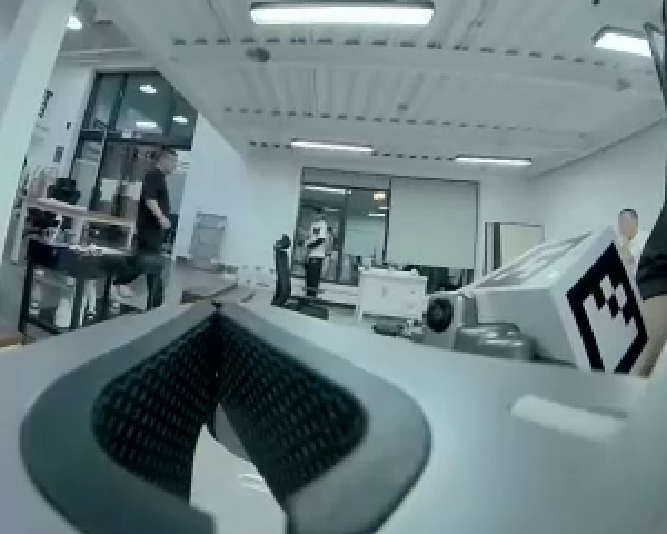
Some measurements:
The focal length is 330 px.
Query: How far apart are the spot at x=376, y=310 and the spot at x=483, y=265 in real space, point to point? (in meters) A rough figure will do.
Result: About 2.11 meters apart.
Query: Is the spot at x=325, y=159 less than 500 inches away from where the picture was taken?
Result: yes
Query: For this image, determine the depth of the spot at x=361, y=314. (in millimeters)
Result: The depth is 5614 millimeters.
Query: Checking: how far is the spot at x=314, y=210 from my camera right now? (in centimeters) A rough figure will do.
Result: Roughly 619 centimeters from the viewpoint.
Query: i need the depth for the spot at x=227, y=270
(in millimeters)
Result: Close to 6142 millimeters.
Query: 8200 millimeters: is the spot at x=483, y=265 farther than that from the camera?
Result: no
